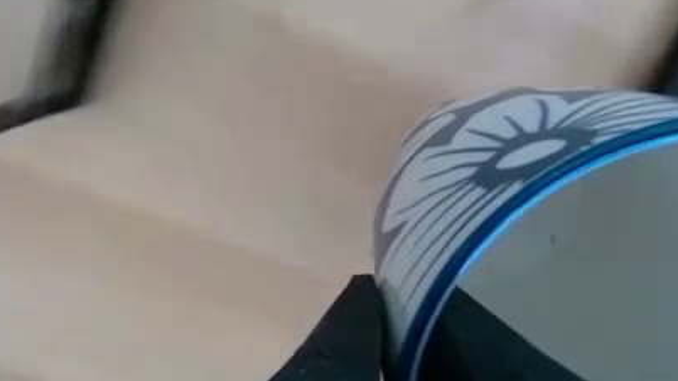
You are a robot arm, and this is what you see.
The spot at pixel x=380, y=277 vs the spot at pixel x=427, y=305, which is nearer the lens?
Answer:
the spot at pixel x=427, y=305
